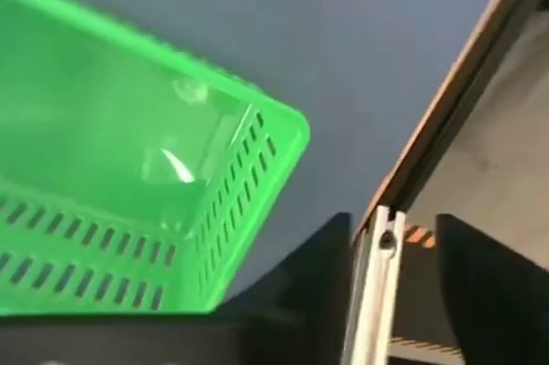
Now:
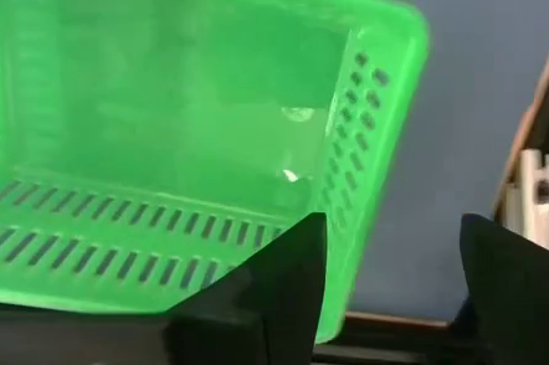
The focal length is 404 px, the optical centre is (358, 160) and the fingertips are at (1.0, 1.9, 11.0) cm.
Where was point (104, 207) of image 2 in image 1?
out of view
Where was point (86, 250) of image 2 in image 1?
out of view
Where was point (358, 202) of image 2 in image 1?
[235, 236]
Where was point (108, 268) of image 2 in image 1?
[3, 272]
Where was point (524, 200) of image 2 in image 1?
[372, 244]
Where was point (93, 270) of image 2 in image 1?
out of view
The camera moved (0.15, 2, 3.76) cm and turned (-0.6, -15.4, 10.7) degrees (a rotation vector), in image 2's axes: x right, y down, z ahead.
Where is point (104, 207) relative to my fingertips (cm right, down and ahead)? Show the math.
In image 1: out of view, so can't triangulate
Estimated depth ≈ 16.9 cm
Right of the camera = (x − centre x) × depth ÷ focal length = (104 − 358) × 16.9 ÷ 404 = -10.6 cm
Down from the camera = (y − centre y) × depth ÷ focal length = (207 − 160) × 16.9 ÷ 404 = 2.0 cm
Offset = (right, down, depth) − fingertips = (-10.6, 2.0, 16.9) − (1.0, 1.9, 11.0) = (-11.6, 0.1, 5.9) cm
Between the fingers? no
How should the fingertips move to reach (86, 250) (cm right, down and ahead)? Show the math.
In image 1: out of view, so can't triangulate
Estimated depth ≈ 14.7 cm
Right of the camera ≈ -10.1 cm
Down from the camera ≈ 3.3 cm
Offset = (right, down, depth) − fingertips = (-10.1, 3.3, 14.7) − (1.0, 1.9, 11.0) = (-11.1, 1.4, 3.7) cm
Between the fingers? no
